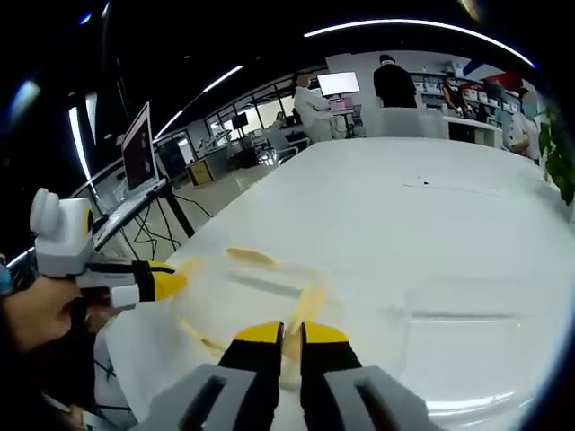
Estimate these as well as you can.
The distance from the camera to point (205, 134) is 482.0 centimeters.
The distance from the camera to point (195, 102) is 375.8 centimeters.
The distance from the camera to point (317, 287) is 20.8 centimeters.
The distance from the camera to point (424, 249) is 19.9 centimeters.
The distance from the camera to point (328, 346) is 7.8 centimeters.
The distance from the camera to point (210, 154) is 391.3 centimeters.
